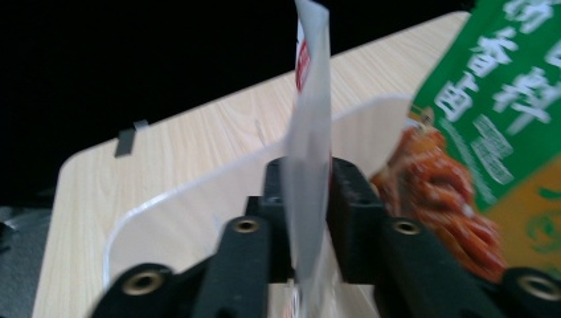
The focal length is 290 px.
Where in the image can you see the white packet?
[311, 133]

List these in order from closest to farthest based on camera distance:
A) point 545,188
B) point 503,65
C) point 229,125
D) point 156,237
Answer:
point 545,188 < point 503,65 < point 156,237 < point 229,125

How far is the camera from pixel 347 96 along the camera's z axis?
1.163ft

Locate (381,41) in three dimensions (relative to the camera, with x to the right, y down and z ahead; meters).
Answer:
(0.144, -0.166, 0.405)

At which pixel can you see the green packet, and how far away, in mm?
(488, 133), 142 mm

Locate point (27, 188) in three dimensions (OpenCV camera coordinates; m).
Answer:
(-0.875, 0.103, 0.988)

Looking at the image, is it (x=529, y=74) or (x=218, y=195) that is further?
(x=218, y=195)

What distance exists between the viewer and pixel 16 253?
1078 mm

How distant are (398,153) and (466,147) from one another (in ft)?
0.242

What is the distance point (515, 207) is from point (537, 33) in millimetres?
78

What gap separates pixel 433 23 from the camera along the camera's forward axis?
41.1 centimetres

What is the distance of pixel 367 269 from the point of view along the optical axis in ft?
0.242

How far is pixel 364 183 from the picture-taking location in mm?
83

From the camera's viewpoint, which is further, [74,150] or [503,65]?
[74,150]

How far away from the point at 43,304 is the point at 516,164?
1.223 ft

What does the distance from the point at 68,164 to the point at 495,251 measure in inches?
17.34

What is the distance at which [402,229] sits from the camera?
2.69 inches

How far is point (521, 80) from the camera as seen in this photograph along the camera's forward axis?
13.0 centimetres

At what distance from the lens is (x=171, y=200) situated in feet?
0.660
